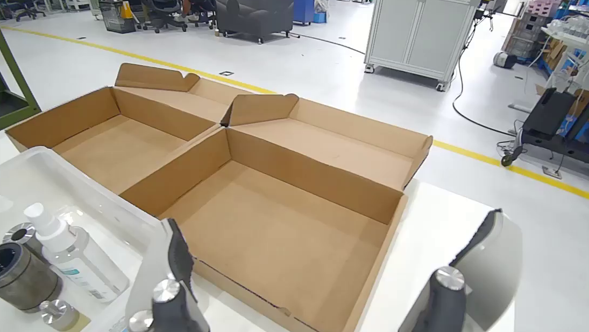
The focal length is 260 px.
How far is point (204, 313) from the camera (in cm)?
28.5
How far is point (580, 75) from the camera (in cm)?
156.6
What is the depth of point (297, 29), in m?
3.840
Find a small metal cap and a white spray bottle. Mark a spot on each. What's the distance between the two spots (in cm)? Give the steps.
Small metal cap: pixel (58, 315), depth ≈ 23.7 cm
White spray bottle: pixel (76, 256), depth ≈ 23.4 cm
Difference in the image plane ≈ 6.5 cm
Depth difference = 23.7 - 23.4 = 0.3 cm
Straight-line distance = √(difference in the image plane² + depth difference²) = √(6.5² + 0.3²) = 6.5 cm
